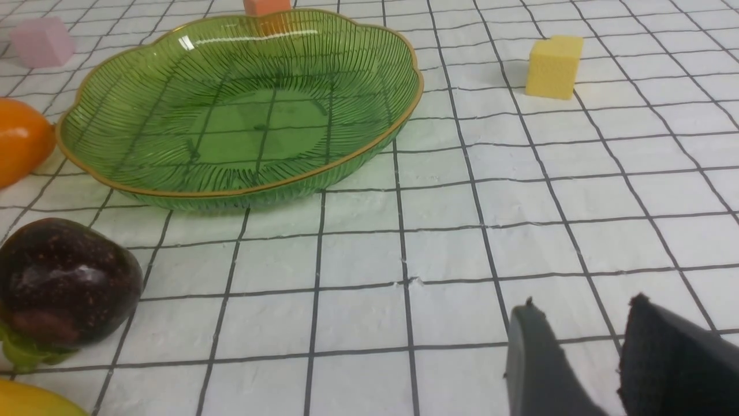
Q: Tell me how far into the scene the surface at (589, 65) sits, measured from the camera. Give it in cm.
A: 43.9
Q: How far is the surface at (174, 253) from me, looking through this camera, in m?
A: 0.304
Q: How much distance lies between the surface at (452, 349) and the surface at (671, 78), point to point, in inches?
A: 12.2
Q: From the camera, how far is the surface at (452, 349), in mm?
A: 245
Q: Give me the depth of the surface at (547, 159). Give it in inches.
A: 13.7
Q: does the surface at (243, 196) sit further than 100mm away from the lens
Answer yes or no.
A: Yes.
